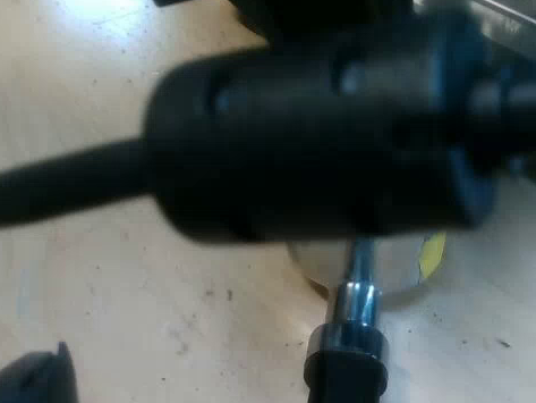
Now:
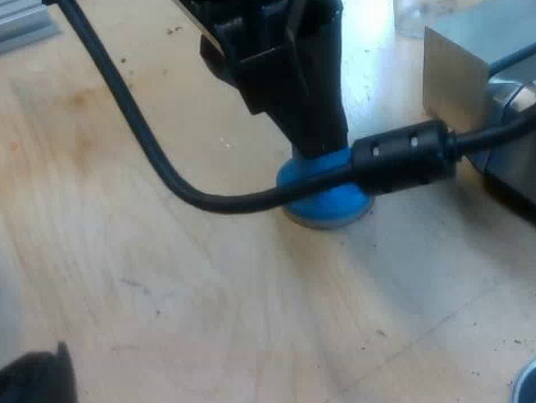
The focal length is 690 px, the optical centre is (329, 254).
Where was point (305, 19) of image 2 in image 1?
out of view
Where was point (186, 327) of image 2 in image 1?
out of view
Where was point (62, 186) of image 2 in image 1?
out of view
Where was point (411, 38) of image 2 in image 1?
out of view
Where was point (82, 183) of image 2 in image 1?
out of view
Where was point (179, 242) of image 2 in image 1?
out of view
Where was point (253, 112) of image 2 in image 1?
moved
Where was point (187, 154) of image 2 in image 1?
out of view
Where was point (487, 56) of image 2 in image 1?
out of view
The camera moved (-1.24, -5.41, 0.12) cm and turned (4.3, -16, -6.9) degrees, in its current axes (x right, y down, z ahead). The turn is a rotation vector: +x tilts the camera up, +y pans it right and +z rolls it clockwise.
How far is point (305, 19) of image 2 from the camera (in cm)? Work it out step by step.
In image 1: out of view, so can't triangulate
Depth ≈ 25.5 cm
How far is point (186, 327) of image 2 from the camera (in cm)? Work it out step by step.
In image 1: out of view, so can't triangulate
Depth ≈ 30.9 cm
